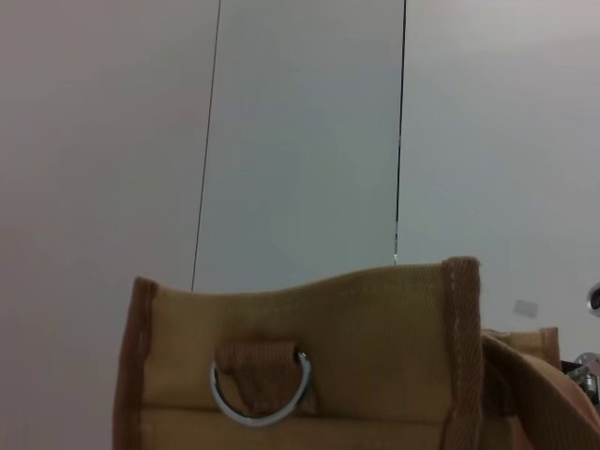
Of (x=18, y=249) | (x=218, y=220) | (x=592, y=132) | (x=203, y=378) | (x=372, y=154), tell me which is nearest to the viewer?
(x=203, y=378)

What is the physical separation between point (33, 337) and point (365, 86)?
608 millimetres

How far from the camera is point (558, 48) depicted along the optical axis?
808 millimetres

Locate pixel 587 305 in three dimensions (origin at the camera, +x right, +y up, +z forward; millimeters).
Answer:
(369, -98, 725)

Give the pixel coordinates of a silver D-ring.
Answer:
(261, 392)

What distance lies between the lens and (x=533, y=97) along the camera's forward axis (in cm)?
81.7

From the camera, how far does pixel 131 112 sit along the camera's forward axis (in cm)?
57.8

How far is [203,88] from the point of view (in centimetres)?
65.3

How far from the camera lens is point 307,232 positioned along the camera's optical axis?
0.763m

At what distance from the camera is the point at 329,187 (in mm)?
805

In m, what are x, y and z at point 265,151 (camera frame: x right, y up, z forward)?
(-0.035, 0.096, 0.719)

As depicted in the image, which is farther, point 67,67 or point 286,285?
point 286,285

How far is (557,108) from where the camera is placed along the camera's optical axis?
79.4 cm

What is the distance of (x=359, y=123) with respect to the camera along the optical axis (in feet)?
2.855

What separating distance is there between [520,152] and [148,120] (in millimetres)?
520

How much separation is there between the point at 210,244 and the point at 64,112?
0.671ft

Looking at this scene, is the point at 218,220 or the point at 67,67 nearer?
the point at 67,67

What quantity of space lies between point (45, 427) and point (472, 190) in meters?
0.635
